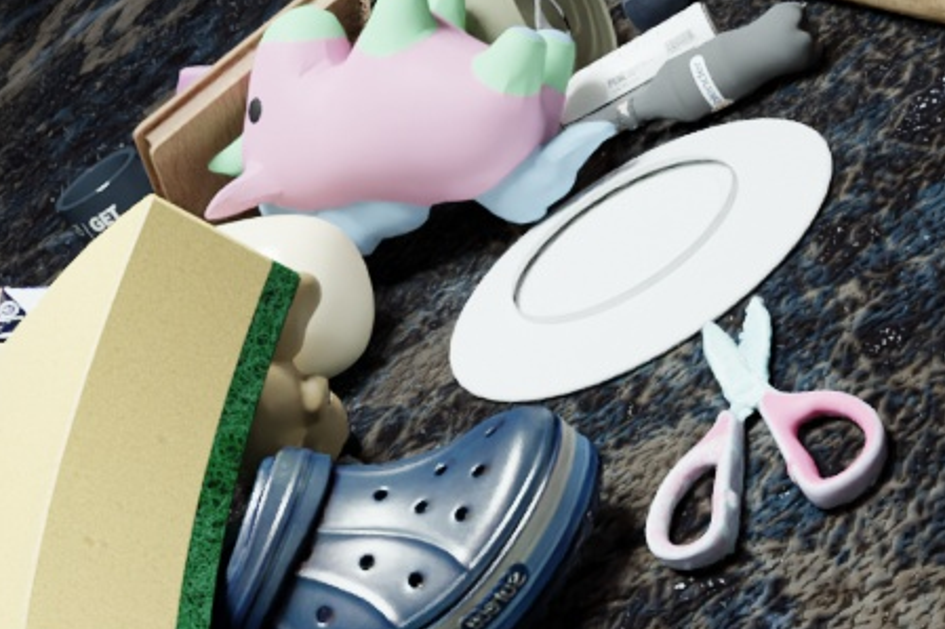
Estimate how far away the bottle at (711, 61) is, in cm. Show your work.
Edges: (603, 114), (804, 12)
Physical span ≈ 11.8 cm
Span in pixels = √((804 - 603)² + (114 - 12)²) = 225 px
Focal length ≈ 1930 px
Distance from the camera = focal length · physical span / span in pixels = 1930 · 11.8 / 225 = 101.2 cm
